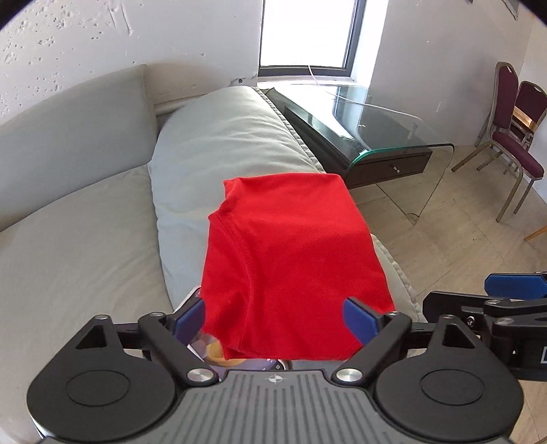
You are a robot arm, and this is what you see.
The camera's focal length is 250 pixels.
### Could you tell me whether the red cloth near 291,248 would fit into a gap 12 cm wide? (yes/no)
no

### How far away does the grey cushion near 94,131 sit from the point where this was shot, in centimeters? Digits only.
45.9

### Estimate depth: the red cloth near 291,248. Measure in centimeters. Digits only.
28.7

